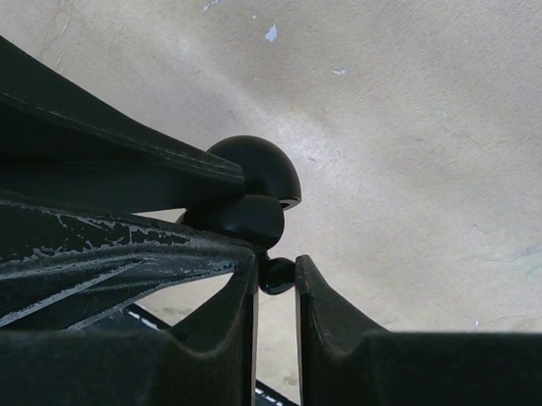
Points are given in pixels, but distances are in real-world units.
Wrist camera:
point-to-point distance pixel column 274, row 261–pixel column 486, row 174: 13.2 cm
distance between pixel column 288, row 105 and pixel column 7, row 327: 15.4 cm
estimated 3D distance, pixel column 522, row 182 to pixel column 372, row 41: 10.9 cm
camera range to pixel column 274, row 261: 14.3 cm
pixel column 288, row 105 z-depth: 20.3 cm
